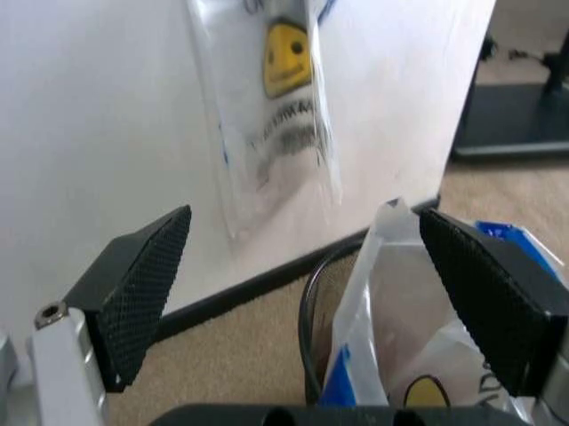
### Please tell me the depth of pixel column 422, row 153 as seen from the camera.
I'd say 73.8 centimeters.

### From the camera's point of view, which is nearer: pixel column 368, row 208 or pixel column 59, row 98?
That would be pixel column 59, row 98.

### Say which is nearer to the lens: pixel column 325, row 65 or pixel column 401, row 344.
Pixel column 401, row 344 is closer to the camera.

### Work out how far pixel column 401, row 344 is from pixel column 368, row 208.
About 38.3 centimeters, straight-line.

### am i right that pixel column 137, row 260 is further from camera than pixel column 145, row 121
no

### Find the real distance, not the image one, between pixel column 59, row 98 and pixel column 145, row 121.
Best guess: 10.3 centimeters.

